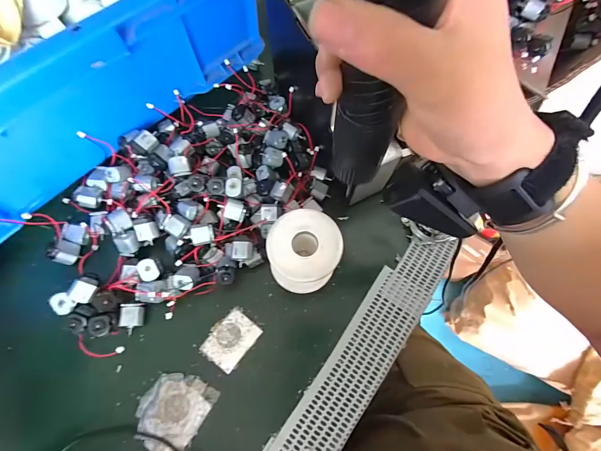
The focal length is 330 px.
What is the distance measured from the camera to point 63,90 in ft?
0.841

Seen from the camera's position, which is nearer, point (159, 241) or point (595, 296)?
point (595, 296)

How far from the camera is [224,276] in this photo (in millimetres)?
303

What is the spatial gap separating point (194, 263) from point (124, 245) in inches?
2.55

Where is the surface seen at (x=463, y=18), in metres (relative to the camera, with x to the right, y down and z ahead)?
(0.059, -0.075, 0.111)

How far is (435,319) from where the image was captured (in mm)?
1025

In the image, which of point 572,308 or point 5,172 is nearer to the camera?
point 572,308

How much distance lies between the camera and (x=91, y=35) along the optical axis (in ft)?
0.791

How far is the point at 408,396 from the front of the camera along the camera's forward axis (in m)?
0.404

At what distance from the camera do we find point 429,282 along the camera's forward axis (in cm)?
33.1

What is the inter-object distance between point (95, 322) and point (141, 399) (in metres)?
0.077

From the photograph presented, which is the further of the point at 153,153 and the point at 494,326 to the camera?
the point at 494,326

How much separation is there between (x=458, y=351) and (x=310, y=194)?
906 mm

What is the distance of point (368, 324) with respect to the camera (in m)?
0.320

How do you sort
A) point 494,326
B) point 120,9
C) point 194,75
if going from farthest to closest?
point 494,326
point 194,75
point 120,9

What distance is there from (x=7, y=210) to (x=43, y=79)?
5.19 inches

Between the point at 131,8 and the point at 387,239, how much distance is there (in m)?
0.300

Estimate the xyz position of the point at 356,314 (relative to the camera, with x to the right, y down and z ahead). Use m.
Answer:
(0.056, 0.087, 0.323)

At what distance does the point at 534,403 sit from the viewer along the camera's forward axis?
2.879 ft

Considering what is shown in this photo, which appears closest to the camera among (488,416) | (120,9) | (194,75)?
(120,9)

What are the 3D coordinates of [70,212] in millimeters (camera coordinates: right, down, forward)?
(-231, -14, 346)

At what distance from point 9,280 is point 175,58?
283mm

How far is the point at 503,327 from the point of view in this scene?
0.865 m
